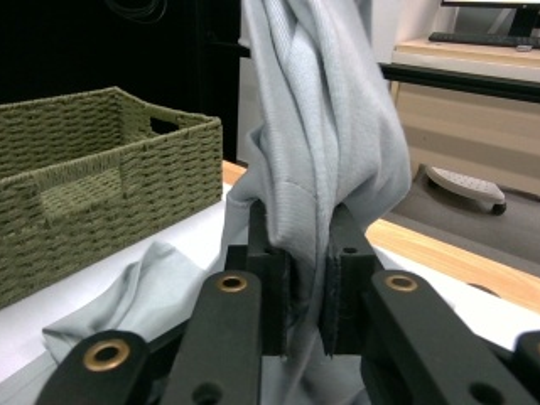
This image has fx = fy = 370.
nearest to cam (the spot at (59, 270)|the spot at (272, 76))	The spot at (272, 76).
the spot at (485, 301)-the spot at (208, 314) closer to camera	The spot at (208, 314).
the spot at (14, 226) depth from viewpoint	317mm.
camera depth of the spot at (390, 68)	1064mm.
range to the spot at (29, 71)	1141mm.
